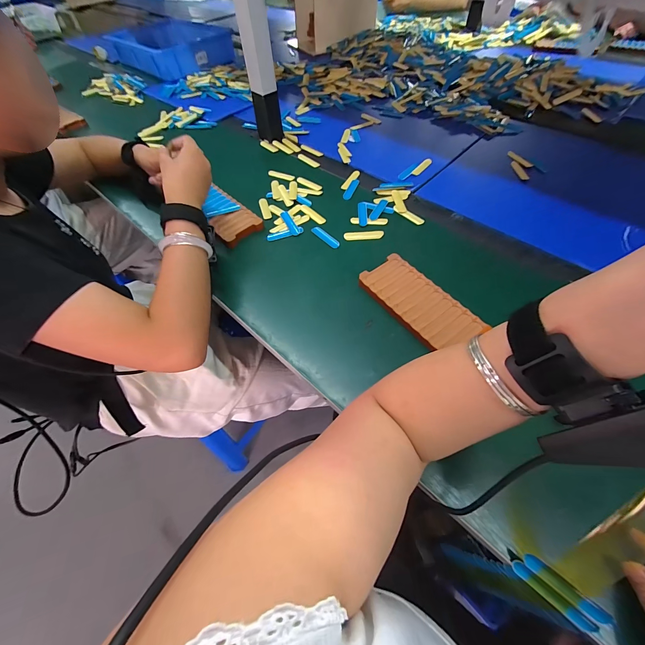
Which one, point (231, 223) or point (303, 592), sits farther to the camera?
point (231, 223)

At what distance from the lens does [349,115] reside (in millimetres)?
709

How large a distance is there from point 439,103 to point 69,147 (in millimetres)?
788

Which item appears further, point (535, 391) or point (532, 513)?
point (532, 513)

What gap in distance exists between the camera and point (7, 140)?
0.318m

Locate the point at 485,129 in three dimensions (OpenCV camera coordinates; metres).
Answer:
(0.350, -0.415, 0.626)

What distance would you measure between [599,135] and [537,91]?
0.191 m

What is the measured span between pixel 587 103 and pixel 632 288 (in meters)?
0.829

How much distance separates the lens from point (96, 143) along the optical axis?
22.72 inches

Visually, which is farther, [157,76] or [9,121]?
[157,76]

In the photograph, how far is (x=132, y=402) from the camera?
1.616ft

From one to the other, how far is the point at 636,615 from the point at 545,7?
1628mm

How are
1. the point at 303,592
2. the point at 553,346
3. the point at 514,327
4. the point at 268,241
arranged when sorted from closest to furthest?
1. the point at 303,592
2. the point at 553,346
3. the point at 514,327
4. the point at 268,241

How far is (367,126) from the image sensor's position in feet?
2.203

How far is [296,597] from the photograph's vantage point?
4.81 inches

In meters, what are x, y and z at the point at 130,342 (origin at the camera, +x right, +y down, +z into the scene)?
(-0.212, 0.023, 0.322)

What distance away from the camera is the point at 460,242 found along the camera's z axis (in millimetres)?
475

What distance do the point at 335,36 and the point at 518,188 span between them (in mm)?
871

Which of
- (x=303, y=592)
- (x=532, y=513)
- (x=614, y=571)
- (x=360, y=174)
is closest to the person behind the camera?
(x=303, y=592)

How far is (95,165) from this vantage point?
1.890ft

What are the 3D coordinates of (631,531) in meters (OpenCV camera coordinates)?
(0.266, 0.180, 0.250)

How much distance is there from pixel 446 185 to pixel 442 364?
449mm

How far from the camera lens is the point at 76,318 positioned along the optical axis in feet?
0.996
